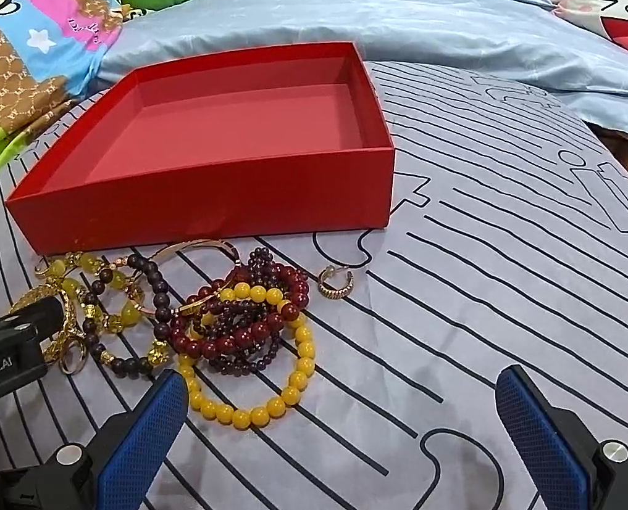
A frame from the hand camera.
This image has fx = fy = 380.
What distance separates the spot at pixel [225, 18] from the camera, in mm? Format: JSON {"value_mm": 590}
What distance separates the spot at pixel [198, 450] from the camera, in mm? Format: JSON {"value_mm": 133}
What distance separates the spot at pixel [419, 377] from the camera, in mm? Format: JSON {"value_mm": 148}
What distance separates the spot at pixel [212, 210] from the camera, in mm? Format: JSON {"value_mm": 200}
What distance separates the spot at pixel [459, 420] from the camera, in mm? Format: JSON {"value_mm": 133}
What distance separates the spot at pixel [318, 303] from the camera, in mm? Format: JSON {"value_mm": 182}
